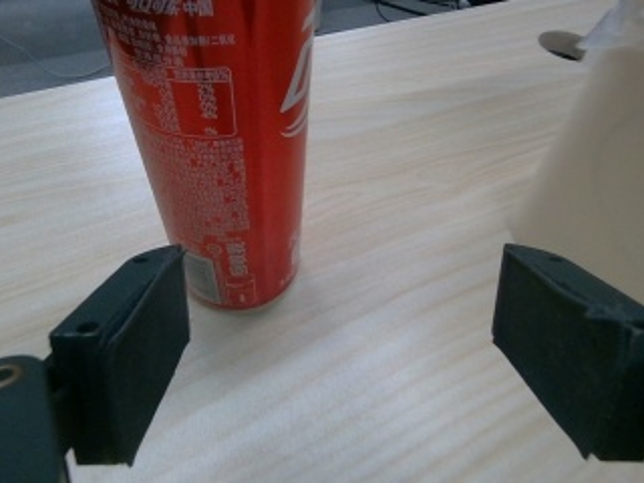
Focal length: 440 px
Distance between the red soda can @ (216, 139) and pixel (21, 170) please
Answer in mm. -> The red soda can @ (216, 139) and pixel (21, 170) sit about 184 mm from each other.
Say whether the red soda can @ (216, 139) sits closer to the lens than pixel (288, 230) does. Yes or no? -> yes
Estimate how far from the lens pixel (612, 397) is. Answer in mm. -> The z-distance from the camera to pixel (612, 397) is 68 mm.
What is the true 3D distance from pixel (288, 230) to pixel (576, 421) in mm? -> The straight-line distance between pixel (288, 230) and pixel (576, 421) is 111 mm.
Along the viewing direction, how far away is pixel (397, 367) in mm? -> Pixel (397, 367) lies at roughly 185 mm from the camera.
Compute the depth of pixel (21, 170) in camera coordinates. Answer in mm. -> In this image, the depth of pixel (21, 170) is roughly 235 mm.
